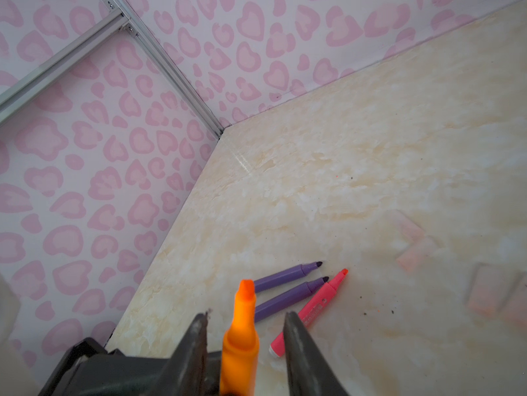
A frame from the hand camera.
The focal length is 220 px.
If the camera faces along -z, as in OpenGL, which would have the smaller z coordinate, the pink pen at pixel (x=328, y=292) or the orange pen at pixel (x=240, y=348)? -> The pink pen.
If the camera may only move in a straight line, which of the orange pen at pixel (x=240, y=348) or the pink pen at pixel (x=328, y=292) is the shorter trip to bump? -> The orange pen.
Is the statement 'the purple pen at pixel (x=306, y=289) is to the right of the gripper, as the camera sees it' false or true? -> True.
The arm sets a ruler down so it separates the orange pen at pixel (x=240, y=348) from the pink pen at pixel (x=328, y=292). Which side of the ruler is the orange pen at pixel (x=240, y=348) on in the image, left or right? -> Left.
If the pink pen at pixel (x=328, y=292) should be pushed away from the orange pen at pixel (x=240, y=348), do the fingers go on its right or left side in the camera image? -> Left.
